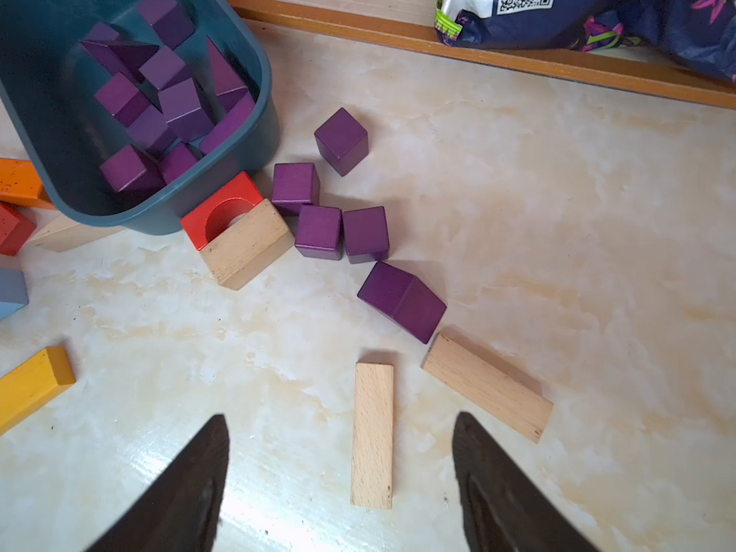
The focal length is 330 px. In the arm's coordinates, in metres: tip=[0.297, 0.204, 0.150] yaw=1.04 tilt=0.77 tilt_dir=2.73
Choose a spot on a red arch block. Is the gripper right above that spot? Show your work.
Red arch block: at (221, 204)
Where the gripper would land: (359, 390)
Error right in the picture ≈ -0.097 m
Error up in the picture ≈ 0.116 m
Picture right, in the arm's axes = (cos(yaw), sin(yaw)) = (cos(1.04), sin(1.04)) = (0.506, 0.862)
Picture up, in the arm's axes = (-sin(yaw), cos(yaw)) = (-0.862, 0.506)
Move = error right · picture right + error up · picture up = -0.097 · (0.506, 0.862) + 0.116 · (-0.862, 0.506) = (-0.149, -0.025) m
Target = tip + move = (0.297, 0.204) + (-0.149, -0.025) = (0.148, 0.179) m
Length of the move = √((-0.149)² + (-0.025)²) = 0.151 m
Lined up (within 0.02 m)? 0.151 ≥ 0.02, so no
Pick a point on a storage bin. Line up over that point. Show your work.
Storage bin: at (29, 75)
Where the gripper would land: (359, 390)
Error right in the picture ≈ -0.265 m
Error up in the picture ≈ 0.221 m
Picture right, in the arm's axes = (cos(yaw), sin(yaw)) = (cos(1.04), sin(1.04)) = (0.506, 0.862)
Picture up, in the arm's axes = (-sin(yaw), cos(yaw)) = (-0.862, 0.506)
Move = error right · picture right + error up · picture up = -0.265 · (0.506, 0.862) + 0.221 · (-0.862, 0.506) = (-0.325, -0.117) m
Target = tip + move = (0.297, 0.204) + (-0.325, -0.117) = (-0.028, 0.087) m
Length of the move = √((-0.325)² + (-0.117)²) = 0.345 m
Lined up to begin with (within 0.02 m)? 0.345 ≥ 0.02, so no
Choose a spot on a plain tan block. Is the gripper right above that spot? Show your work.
Plain tan block: at (372, 436)
Where the gripper would land: (359, 390)
Error right in the picture ≈ 0.008 m
Error up in the picture ≈ -0.024 m
Picture right, in the arm's axes = (cos(yaw), sin(yaw)) = (cos(1.04), sin(1.04)) = (0.506, 0.862)
Picture up, in the arm's axes = (-sin(yaw), cos(yaw)) = (-0.862, 0.506)
Move = error right · picture right + error up · picture up = 0.008 · (0.506, 0.862) + (-0.024) · (-0.862, 0.506) = (0.025, -0.005) m
Target = tip + move = (0.297, 0.204) + (0.025, -0.005) = (0.322, 0.199) m
Length of the move = √(0.025² + (-0.005)²) = 0.025 m
Lined up (within 0.02 m)? 0.025 ≥ 0.02, so no
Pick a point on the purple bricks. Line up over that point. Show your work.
Purple bricks: at (401, 299)
Where the gripper would land: (359, 390)
Error right in the picture ≈ 0.028 m
Error up in the picture ≈ 0.053 m
Picture right, in the arm's axes = (cos(yaw), sin(yaw)) = (cos(1.04), sin(1.04)) = (0.506, 0.862)
Picture up, in the arm's axes = (-sin(yaw), cos(yaw)) = (-0.862, 0.506)
Move = error right · picture right + error up · picture up = 0.028 · (0.506, 0.862) + 0.053 · (-0.862, 0.506) = (-0.032, 0.051) m
Target = tip + move = (0.297, 0.204) + (-0.032, 0.051) = (0.265, 0.255) m
Length of the move = √((-0.032)² + 0.051²) = 0.060 m
Lined up to begin with (within 0.02 m)? 0.060 ≥ 0.02, so no
